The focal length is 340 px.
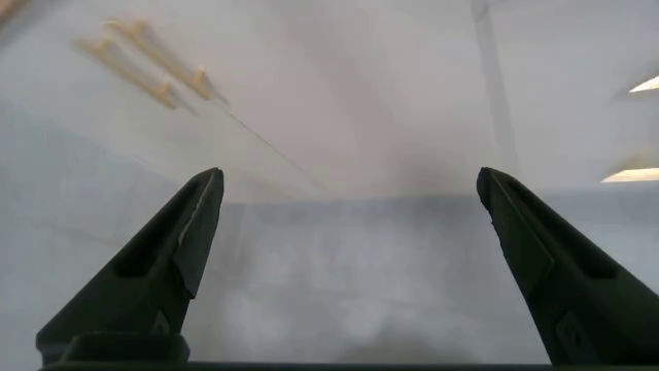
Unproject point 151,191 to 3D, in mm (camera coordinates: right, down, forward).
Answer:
(-455, 11, 876)

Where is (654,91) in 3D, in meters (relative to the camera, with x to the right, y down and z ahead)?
(0.326, -0.096, 0.331)

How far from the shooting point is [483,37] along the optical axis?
31.4 cm

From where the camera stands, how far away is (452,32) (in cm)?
31.5

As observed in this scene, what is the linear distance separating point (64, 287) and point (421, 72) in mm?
830

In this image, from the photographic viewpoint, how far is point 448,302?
74.1 cm

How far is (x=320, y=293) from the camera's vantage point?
925 mm

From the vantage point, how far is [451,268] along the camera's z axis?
76.9 centimetres

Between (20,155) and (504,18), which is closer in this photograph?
(504,18)

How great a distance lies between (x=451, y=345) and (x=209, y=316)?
687 mm

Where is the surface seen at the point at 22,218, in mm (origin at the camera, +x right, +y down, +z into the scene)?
(-610, 63, 672)

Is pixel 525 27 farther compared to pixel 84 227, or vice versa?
pixel 84 227

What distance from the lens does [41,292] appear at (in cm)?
69.3

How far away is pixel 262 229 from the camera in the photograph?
3.776 ft

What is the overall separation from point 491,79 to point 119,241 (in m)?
0.854

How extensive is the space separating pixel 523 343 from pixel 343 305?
0.408 meters

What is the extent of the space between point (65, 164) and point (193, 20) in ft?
1.894

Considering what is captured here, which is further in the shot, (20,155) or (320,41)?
(20,155)

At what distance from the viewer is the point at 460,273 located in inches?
29.67

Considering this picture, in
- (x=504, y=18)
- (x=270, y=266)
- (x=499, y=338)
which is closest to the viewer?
(x=504, y=18)

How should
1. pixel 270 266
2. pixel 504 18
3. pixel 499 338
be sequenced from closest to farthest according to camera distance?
pixel 504 18, pixel 499 338, pixel 270 266

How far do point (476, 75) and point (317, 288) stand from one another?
0.730 meters

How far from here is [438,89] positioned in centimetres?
38.6
